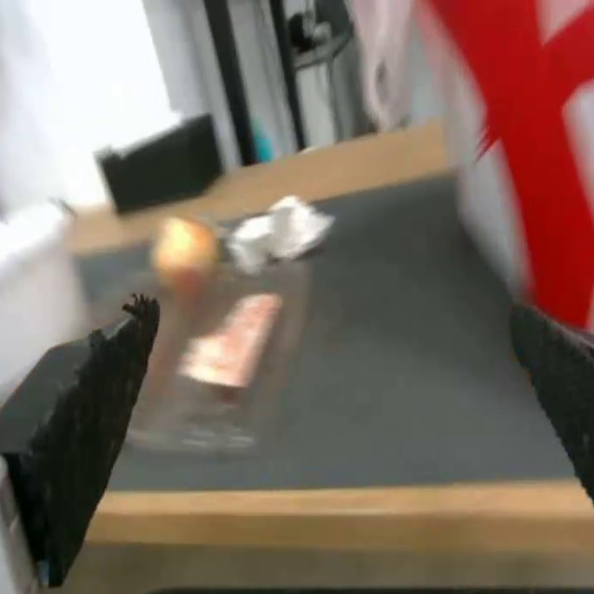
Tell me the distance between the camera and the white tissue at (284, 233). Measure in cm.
45.3cm
